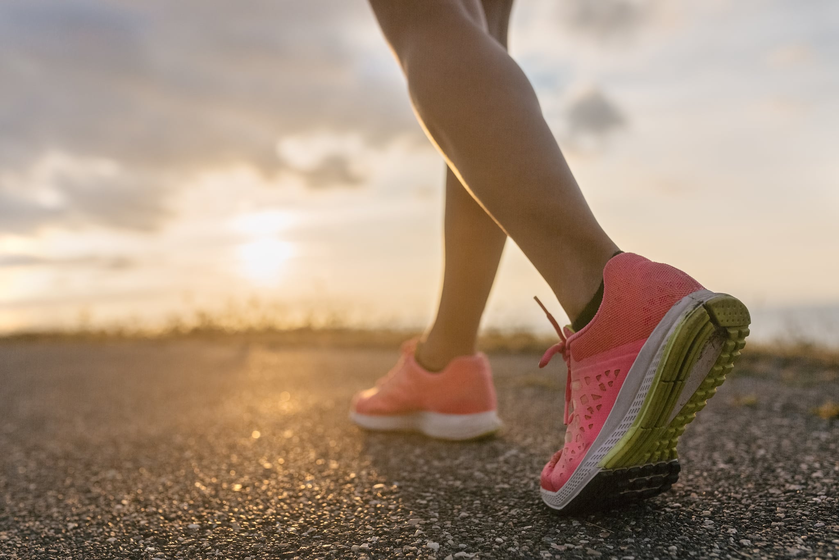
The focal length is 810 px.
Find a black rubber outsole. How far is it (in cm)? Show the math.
Position in the image: (623, 487)
Endpoints: (556, 511), (680, 468)
Apparent size = √((680 - 556)² + (511 - 468)²) = 131 px
Physical size ≈ 10.8 cm
Depth = focal length · physical size / apparent size = 810 · 10.8 / 131 = 66.8 cm
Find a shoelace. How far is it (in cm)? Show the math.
Position in the image: (565, 356)
Endpoints: (534, 295), (570, 422)
Apparent size = √((570 - 534)² + (422 - 295)²) = 132 px
Physical size ≈ 11.8 cm
Depth = focal length · physical size / apparent size = 810 · 11.8 / 132 = 72.4 cm
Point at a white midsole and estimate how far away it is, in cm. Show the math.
Position in the image: (628, 399)
Endpoints: (558, 508), (701, 290)
Apparent size = √((701 - 558)² + (508 - 290)²) = 261 px
Physical size ≈ 21.1 cm
Depth = focal length · physical size / apparent size = 810 · 21.1 / 261 = 65.5 cm
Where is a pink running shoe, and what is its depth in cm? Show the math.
Position in the image: (638, 381)
Endpoints: (577, 510), (685, 275)
Apparent size = √((685 - 577)² + (510 - 275)²) = 259 px
Physical size ≈ 20.9 cm
Depth = focal length · physical size / apparent size = 810 · 20.9 / 259 = 65.4 cm
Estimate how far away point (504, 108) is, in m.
0.694
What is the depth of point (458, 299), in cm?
95.3
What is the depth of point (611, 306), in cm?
66.6
